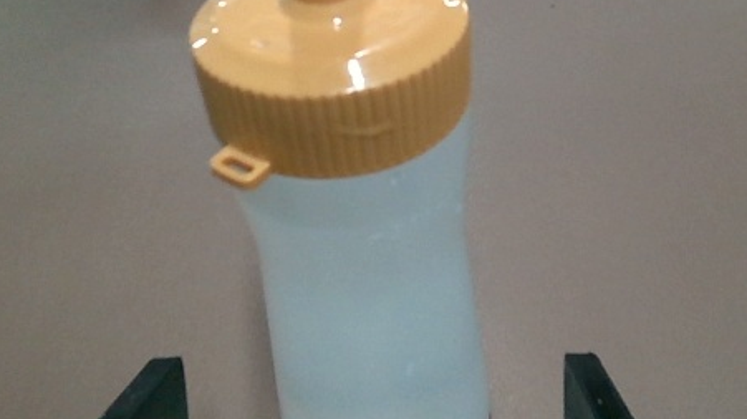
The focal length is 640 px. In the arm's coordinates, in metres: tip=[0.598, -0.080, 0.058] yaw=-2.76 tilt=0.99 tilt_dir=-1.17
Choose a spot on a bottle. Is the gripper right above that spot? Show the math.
Bottle: at (333, 53)
Spot straight below the gripper: (377, 363)
Error right in the picture ~ -0.001 m
Error up in the picture ~ 0.004 m
Picture right, in the arm's axes = (cos(yaw), sin(yaw)) = (cos(-2.76), sin(-2.76)) = (-0.928, -0.372)
Picture up, in the arm's axes = (-sin(yaw), cos(yaw)) = (0.372, -0.928)
Move = error right * picture right + error up * picture up = -0.001 * (-0.928, -0.372) + 0.004 * (0.372, -0.928) = (0.002, -0.003) m
Target = tip + move = (0.598, -0.080) + (0.002, -0.003) = (0.600, -0.083) m
Length of the move = sqrt(0.002**2 + (-0.003)**2) = 0.004 m
Lined up (within 0.02 m)? 0.004 < 0.02, so yes
